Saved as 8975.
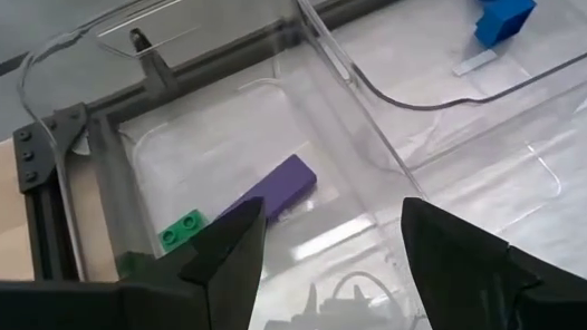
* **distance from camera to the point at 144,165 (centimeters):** 29.7
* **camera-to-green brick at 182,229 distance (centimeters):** 24.6
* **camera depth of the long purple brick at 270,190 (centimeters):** 25.7
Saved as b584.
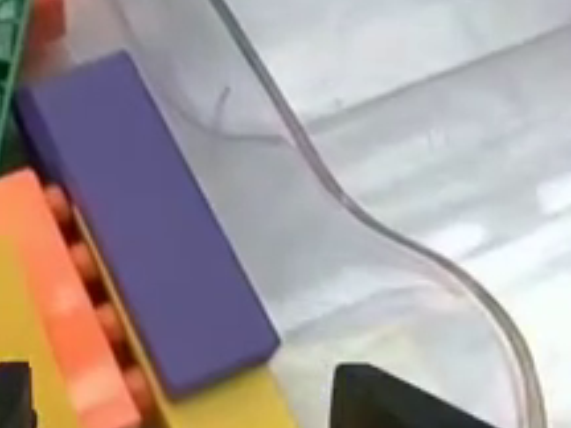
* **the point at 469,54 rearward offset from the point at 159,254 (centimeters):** 8.8
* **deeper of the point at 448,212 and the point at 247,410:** point at 448,212
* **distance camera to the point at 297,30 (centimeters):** 26.5
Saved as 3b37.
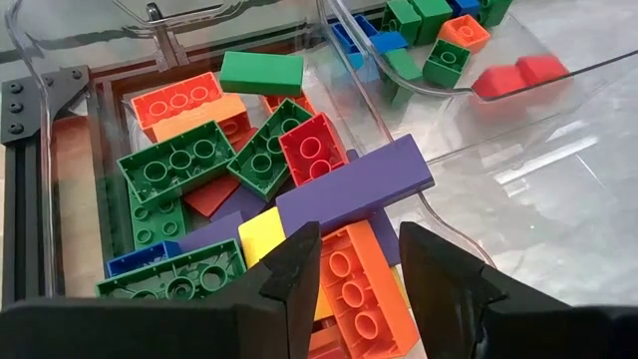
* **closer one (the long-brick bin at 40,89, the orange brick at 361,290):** orange brick
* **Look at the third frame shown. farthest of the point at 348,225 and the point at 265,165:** point at 265,165
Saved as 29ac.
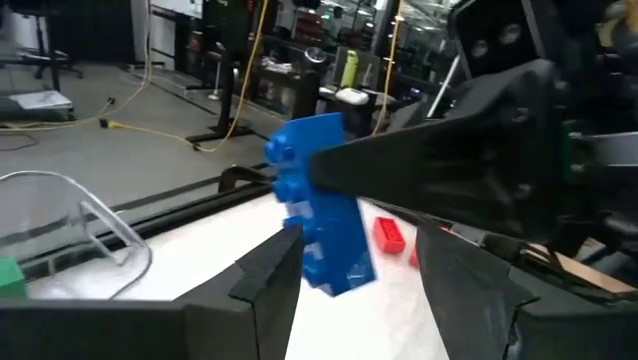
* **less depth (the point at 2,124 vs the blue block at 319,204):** blue block at 319,204
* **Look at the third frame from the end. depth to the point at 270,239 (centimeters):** 23.7
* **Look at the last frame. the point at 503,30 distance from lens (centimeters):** 15.1
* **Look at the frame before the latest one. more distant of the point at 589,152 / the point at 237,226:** point at 589,152
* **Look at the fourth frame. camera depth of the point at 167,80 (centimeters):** 426.8
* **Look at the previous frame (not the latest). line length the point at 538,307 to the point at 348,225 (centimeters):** 11.0
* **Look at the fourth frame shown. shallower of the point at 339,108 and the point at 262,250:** point at 262,250
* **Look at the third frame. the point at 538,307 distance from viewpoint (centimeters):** 5.5
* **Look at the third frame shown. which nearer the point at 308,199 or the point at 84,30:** point at 308,199
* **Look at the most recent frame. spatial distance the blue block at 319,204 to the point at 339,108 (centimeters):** 208.3
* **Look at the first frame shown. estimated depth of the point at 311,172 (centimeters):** 25.8
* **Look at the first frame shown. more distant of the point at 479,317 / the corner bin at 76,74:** corner bin at 76,74
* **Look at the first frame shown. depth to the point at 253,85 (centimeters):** 31.7
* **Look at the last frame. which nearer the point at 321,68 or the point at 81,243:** point at 81,243
